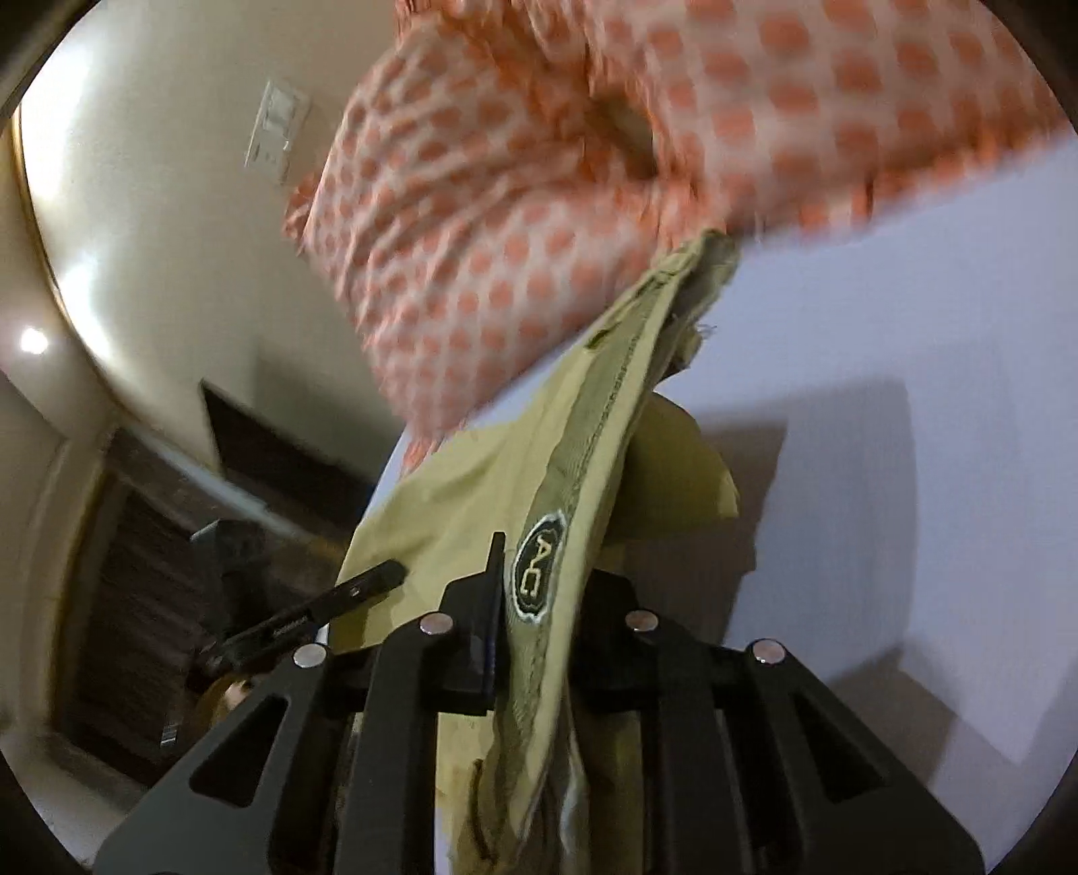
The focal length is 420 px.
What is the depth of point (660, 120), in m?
0.219
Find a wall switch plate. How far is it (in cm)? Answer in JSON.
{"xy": [277, 132], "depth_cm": 37.7}
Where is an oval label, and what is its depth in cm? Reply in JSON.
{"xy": [536, 576], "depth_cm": 8.4}
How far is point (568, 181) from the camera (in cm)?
33.4
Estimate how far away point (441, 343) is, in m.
0.418
